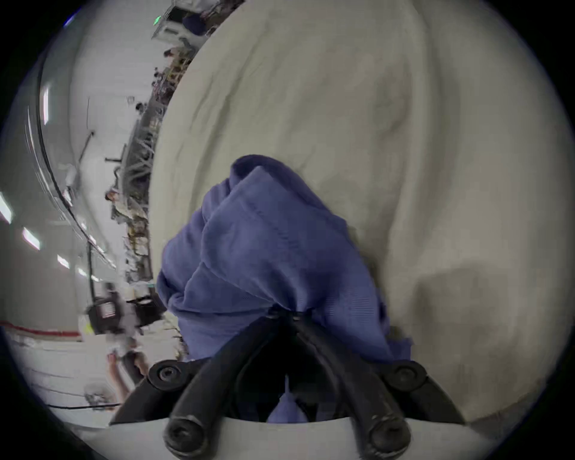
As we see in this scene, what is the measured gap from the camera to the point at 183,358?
1.118 m

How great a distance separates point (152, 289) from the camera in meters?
2.275

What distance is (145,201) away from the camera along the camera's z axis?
6.041ft

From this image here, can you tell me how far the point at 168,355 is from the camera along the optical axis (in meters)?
1.148

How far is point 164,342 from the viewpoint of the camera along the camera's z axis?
132.6 cm
